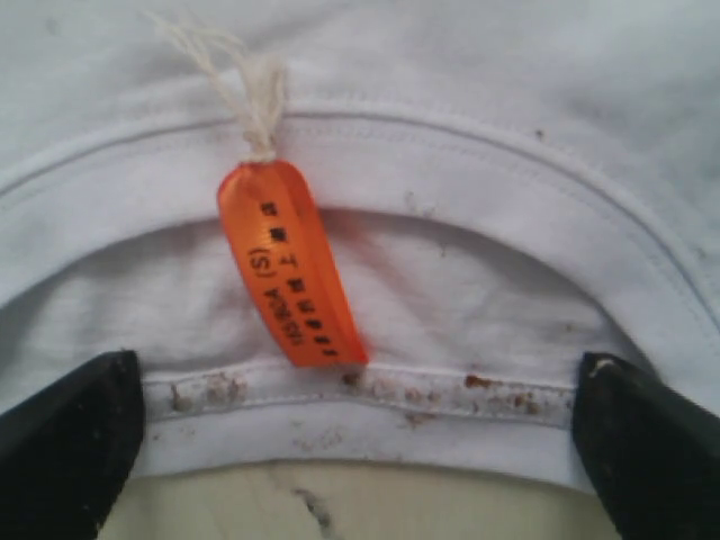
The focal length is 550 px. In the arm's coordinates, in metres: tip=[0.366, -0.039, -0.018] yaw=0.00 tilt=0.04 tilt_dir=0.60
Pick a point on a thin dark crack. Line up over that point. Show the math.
Thin dark crack: pixel (313, 503)
Going straight down, the gripper lands at: (365, 392)
Gap right in the picture ≈ -0.012 m
Gap up in the picture ≈ -0.031 m
Picture right, in the arm's axes = (cos(yaw), sin(yaw)) = (cos(0.00), sin(0.00)) = (1.000, 0.000)
Picture up, in the arm's axes = (-sin(yaw), cos(yaw)) = (0.000, 1.000)
Move = gap right × picture right + gap up × picture up = -0.012 × (1.000, 0.000) + (-0.031) × (0.000, 1.000) = (-0.012, -0.031) m
Target = tip + move = (0.366, -0.039) + (-0.012, -0.031) = (0.354, -0.070) m
Length of the move = √((-0.012)² + (-0.031)²) = 0.033 m
Lined up to begin with (within 0.02 m)? 0.033 ≥ 0.02, so no
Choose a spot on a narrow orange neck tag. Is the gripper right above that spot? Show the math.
Narrow orange neck tag: pixel (268, 210)
Going straight down, the gripper lands at: (365, 392)
Gap right in the picture ≈ -0.017 m
Gap up in the picture ≈ 0.045 m
Picture right, in the arm's axes = (cos(yaw), sin(yaw)) = (cos(0.00), sin(0.00)) = (1.000, 0.000)
Picture up, in the arm's axes = (-sin(yaw), cos(yaw)) = (0.000, 1.000)
Move = gap right × picture right + gap up × picture up = -0.017 × (1.000, 0.000) + 0.045 × (0.000, 1.000) = (-0.017, 0.045) m
Target = tip + move = (0.366, -0.039) + (-0.017, 0.045) = (0.349, 0.006) m
Length of the move = √((-0.017)² + 0.045²) = 0.048 m
Lined up (within 0.02 m)? 0.048 ≥ 0.02, so no
